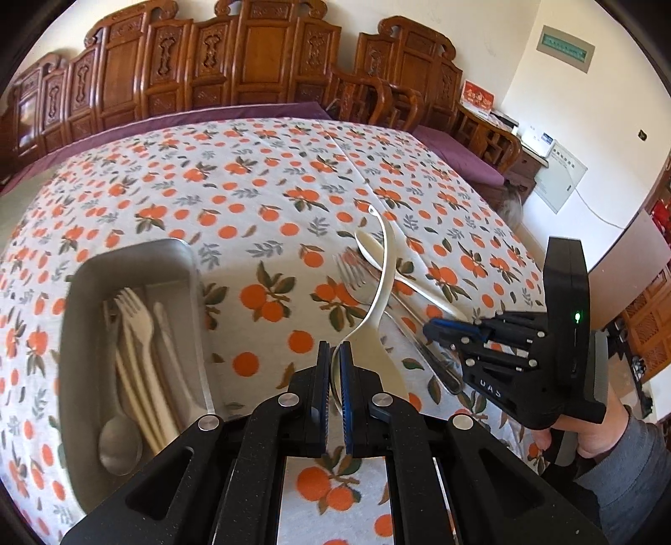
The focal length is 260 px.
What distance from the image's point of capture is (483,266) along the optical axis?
332 millimetres

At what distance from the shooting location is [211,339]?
0.192 m

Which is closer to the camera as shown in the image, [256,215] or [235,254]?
[235,254]

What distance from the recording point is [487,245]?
37.2 centimetres

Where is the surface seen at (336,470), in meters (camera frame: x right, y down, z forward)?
(0.001, 0.133, 0.152)

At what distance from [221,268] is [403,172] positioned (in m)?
0.388

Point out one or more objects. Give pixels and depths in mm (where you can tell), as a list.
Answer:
- metal spoon [120,445]
- cream rice ladle [384,285]: 152 mm
- metal tray [189,268]
- purple cushioned bench [461,155]: 952 mm

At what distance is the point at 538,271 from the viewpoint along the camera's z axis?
374 millimetres

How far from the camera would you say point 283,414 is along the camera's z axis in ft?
0.227

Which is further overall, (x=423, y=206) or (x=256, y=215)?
(x=423, y=206)

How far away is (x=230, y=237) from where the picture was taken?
263mm

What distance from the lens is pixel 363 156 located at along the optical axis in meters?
0.463

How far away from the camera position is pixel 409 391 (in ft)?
0.659

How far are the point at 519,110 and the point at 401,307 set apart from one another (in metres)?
2.074

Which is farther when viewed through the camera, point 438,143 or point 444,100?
point 444,100

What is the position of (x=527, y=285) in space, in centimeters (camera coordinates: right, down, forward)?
(31.6, 0.0, 33.8)

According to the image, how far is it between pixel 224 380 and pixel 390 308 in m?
0.166

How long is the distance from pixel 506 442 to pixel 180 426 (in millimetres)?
293
